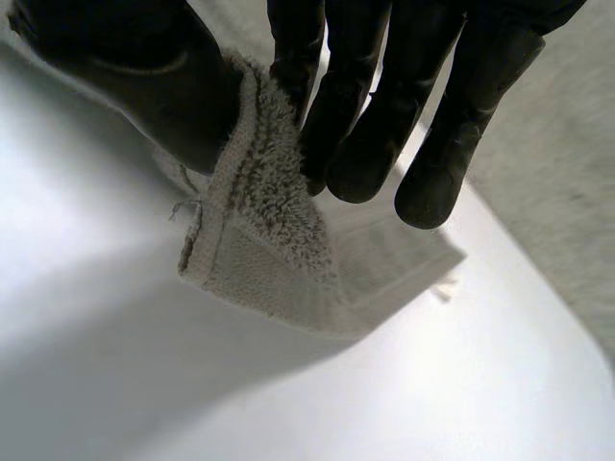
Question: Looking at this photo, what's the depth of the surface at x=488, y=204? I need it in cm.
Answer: 61.7 cm.

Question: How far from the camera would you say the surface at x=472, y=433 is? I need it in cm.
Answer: 27.0 cm.

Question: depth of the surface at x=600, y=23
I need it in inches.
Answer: 19.2 in.

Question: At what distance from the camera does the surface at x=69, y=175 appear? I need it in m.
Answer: 0.189 m.

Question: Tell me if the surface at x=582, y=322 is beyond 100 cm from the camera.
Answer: Nope.

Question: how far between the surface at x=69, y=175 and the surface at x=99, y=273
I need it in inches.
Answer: 2.2 in.

